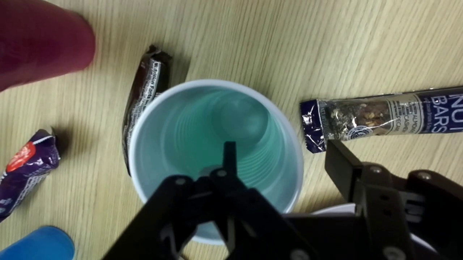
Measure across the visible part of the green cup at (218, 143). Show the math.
True size: about 9.0 cm
Edge pixels: (131, 137), (300, 149)
Size in the image = sqrt((300 - 131)^2 + (149 - 137)^2) = 169 px
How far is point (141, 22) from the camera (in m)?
0.24
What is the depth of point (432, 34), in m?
0.22
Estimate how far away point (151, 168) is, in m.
0.16
